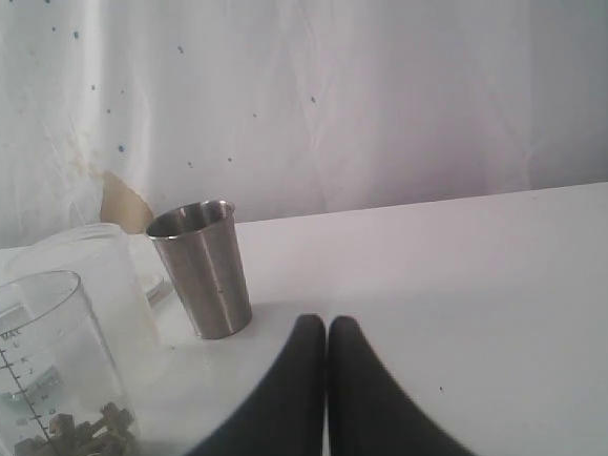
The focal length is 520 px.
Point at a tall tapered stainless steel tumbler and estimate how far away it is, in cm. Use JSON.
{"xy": [192, 236], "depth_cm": 46.4}
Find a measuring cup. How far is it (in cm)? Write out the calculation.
Location: (92, 251)
Edges: (48, 238), (158, 339)
Span in the image = sqrt((158 - 48)**2 + (339 - 238)**2) = 149 px
True span ~ 13.4 cm
Depth = focal length * true span / span in the image = 520 * 13.4 / 149 = 46.8 cm
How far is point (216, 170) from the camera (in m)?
0.847
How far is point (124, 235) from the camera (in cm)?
47.7
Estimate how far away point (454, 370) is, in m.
0.411
